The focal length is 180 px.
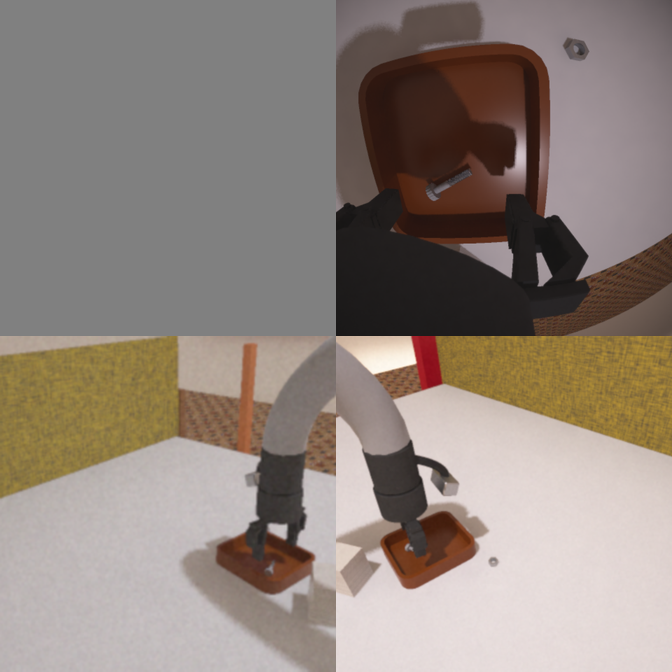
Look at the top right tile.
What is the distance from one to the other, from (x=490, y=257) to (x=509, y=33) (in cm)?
21.9

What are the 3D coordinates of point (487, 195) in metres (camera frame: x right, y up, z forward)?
(-0.014, -0.024, 0.158)

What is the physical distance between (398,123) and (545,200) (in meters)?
0.131

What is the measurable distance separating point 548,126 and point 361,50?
0.551ft

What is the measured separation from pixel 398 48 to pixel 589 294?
2808 millimetres

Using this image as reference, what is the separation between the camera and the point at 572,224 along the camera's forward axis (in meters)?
0.185

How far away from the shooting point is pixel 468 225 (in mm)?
158

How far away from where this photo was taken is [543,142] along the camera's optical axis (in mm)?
119

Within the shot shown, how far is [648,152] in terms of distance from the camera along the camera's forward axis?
16.3 cm

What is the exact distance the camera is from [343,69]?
103 millimetres

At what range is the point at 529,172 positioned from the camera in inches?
6.03

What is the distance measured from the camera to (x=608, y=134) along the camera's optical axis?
0.495 ft

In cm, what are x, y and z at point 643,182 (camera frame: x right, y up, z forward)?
(16.8, -1.8, 17.7)

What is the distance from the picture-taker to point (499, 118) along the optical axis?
0.442ft

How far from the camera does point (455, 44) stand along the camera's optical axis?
0.369 feet

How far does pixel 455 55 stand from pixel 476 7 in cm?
5.7

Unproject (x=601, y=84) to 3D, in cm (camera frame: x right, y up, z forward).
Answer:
(8.6, 7.1, 13.3)
